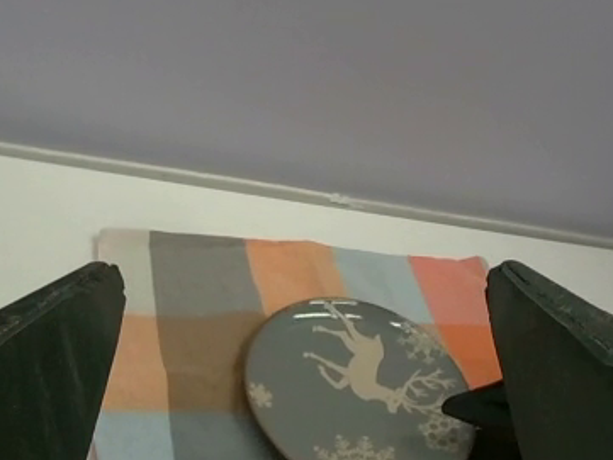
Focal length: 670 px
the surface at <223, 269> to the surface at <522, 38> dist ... 42.7 cm
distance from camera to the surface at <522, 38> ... 74.6 cm
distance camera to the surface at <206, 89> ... 73.0 cm
